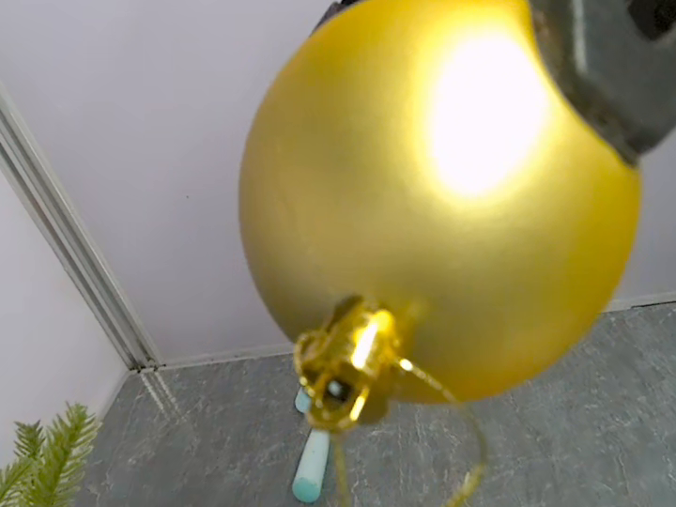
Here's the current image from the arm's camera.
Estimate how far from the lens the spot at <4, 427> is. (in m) roughly 0.678m
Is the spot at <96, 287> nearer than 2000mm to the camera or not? yes
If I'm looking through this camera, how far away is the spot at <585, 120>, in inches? roughly 3.2in
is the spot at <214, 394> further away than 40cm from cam yes
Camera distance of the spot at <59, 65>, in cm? roughly 69.1cm
